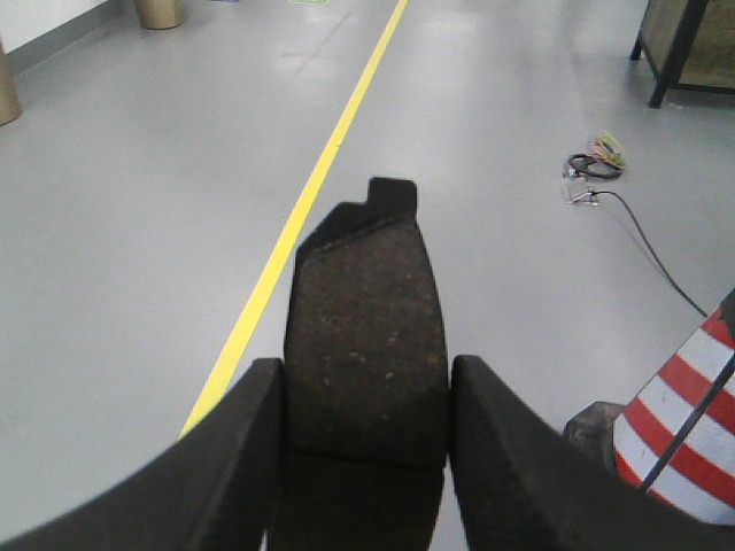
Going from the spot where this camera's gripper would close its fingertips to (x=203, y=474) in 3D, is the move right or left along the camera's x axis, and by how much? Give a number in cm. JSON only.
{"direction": "left", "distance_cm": 2.2}

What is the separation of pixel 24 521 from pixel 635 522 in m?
1.255

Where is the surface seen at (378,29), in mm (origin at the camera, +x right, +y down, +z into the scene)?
(65, -1355, 3353)

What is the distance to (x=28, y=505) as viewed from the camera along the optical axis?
1058 millimetres

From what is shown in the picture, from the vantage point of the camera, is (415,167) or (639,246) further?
(415,167)

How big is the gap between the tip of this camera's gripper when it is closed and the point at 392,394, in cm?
0.7

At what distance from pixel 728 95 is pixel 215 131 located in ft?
7.830

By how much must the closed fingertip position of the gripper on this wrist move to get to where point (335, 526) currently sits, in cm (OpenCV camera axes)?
(-0.7, 2.6, 0.0)

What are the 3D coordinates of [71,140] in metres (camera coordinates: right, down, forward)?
(-1.094, -0.440, 2.116)

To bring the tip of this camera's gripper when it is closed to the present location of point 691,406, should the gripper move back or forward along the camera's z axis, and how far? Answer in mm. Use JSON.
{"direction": "forward", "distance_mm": 813}

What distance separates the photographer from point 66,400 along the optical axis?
1.239 m

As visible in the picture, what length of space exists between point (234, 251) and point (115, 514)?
1738 millimetres

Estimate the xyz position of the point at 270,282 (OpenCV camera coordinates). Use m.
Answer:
(-0.282, 0.070, 1.655)

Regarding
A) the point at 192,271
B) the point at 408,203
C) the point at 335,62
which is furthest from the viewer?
the point at 335,62

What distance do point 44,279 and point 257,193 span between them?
731 millimetres

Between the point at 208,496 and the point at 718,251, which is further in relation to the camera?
the point at 718,251

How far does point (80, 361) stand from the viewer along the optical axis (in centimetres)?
132.3

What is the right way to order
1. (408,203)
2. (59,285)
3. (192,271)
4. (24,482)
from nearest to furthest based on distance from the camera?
(408,203)
(24,482)
(59,285)
(192,271)

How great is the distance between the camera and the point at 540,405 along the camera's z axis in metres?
1.354

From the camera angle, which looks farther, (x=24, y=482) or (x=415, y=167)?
(x=415, y=167)

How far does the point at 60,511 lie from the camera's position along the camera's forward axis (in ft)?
3.722

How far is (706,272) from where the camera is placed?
1.745 m

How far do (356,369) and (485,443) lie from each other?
0.034m

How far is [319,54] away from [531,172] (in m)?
1.452

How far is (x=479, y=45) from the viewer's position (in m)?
3.199

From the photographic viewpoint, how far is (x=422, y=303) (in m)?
0.125

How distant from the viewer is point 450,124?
2.455 m
